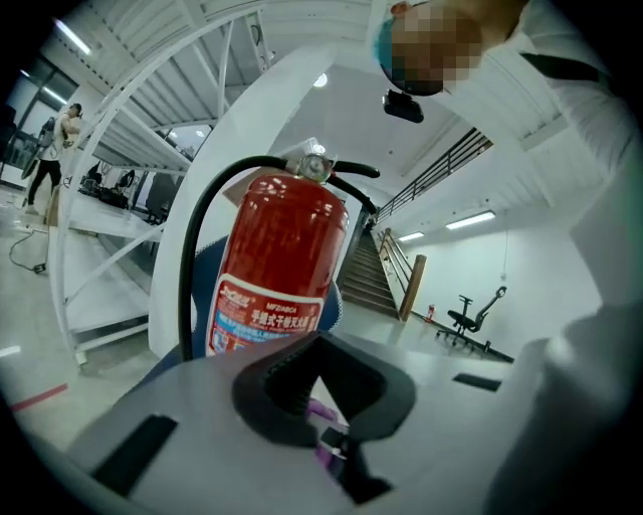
Looking at the spot at (x=362, y=303) and the spot at (x=399, y=224), the camera sits closer to the spot at (x=362, y=303).
From the camera's viewpoint, the closer of the spot at (x=387, y=150) and the spot at (x=363, y=259) is the spot at (x=363, y=259).
The camera is separated from the spot at (x=425, y=245) by 3.86 m.
The photo places the spot at (x=386, y=126) at a depth of 3.62 m.
